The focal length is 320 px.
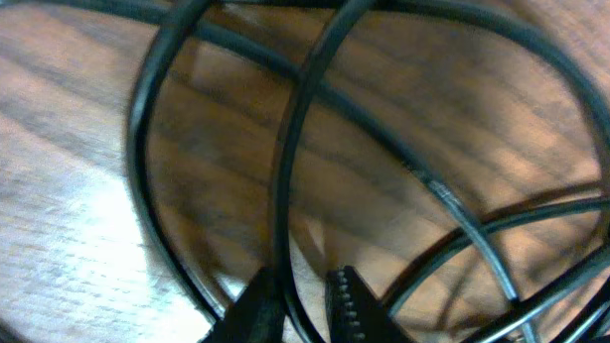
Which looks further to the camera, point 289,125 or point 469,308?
point 469,308

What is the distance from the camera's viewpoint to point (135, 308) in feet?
0.299

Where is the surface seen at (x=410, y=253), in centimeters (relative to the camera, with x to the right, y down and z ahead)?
(3.4, 2.7, 10.4)

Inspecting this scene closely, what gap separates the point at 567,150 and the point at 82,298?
155mm

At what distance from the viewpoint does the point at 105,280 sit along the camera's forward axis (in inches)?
3.43

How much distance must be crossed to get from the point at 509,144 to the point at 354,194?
53 mm

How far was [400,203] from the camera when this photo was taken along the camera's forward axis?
9.9 centimetres

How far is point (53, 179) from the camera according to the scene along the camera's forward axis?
0.078 metres

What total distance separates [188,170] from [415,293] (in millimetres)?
84

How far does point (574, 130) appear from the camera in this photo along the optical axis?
10.4 centimetres

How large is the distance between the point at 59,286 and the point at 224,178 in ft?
0.172

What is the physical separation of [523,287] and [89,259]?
5.68 inches

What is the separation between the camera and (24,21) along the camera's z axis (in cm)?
6.8

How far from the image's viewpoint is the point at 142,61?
0.074 metres

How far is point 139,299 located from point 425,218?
88mm

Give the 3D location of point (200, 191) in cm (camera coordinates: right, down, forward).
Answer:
(-2.8, 0.5, 8.6)

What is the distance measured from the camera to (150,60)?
7.5 centimetres

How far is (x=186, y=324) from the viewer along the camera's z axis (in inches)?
3.77

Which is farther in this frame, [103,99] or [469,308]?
[469,308]

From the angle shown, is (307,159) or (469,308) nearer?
(307,159)

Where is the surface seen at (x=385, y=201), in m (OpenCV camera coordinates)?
(0.024, 0.009, 0.097)
